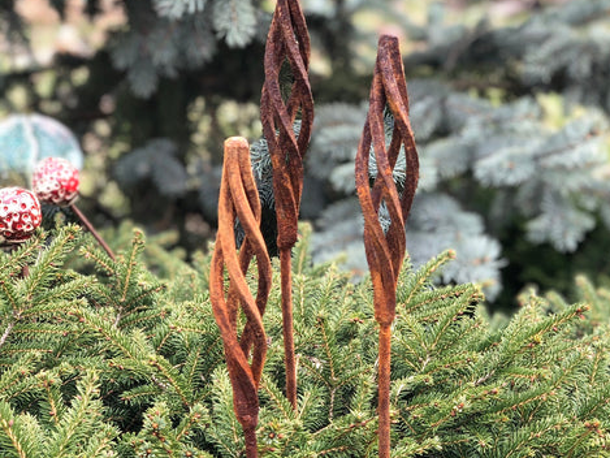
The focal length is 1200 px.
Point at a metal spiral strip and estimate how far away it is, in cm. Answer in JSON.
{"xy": [238, 288], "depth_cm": 68.4}
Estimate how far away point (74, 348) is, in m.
0.879
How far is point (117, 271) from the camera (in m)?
0.939
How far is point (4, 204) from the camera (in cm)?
89.9
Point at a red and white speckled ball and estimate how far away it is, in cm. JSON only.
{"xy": [55, 181], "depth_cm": 100.2}
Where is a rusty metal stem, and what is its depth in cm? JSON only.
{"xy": [384, 436], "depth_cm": 74.4}
